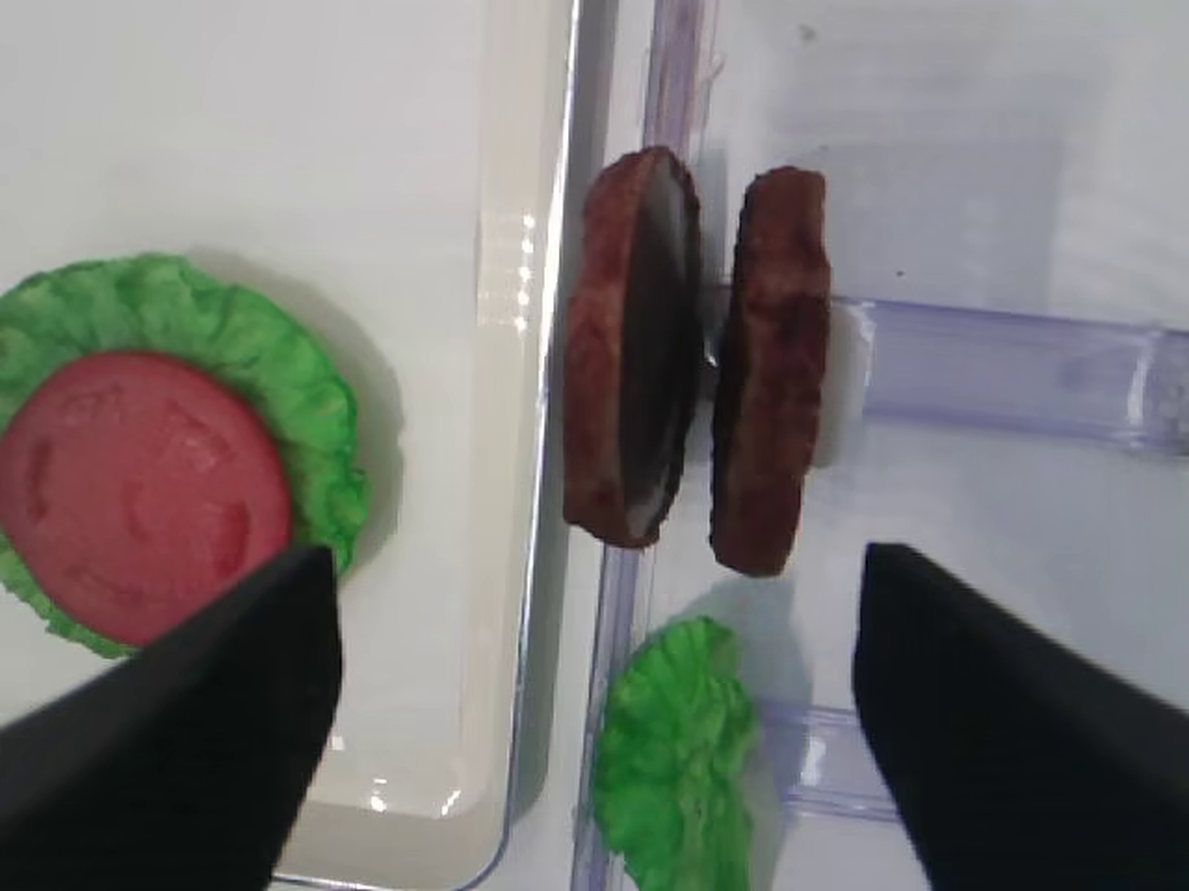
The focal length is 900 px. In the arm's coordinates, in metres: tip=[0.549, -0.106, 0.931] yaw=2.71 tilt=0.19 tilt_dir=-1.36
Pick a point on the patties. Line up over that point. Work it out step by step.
Patties: at (773, 370)
Where the gripper would land: (628, 477)
Gap right in the image: about 0.027 m
Gap up in the image: about 0.023 m
Image right, in the arm's axes = (cos(yaw), sin(yaw)) = (cos(2.71), sin(2.71)) = (-0.908, 0.418)
Image up, in the arm's axes = (-sin(yaw), cos(yaw)) = (-0.418, -0.908)
Move = gap right * image right + gap up * image up = 0.027 * (-0.908, 0.418) + 0.023 * (-0.418, -0.908) = (-0.034, -0.010) m
Target = tip + move = (0.549, -0.106) + (-0.034, -0.010) = (0.515, -0.116) m
Length of the move = sqrt((-0.034)^2 + (-0.010)^2) = 0.035 m
Lined up before moving (within 0.02 m)? 0.035 >= 0.02, so no
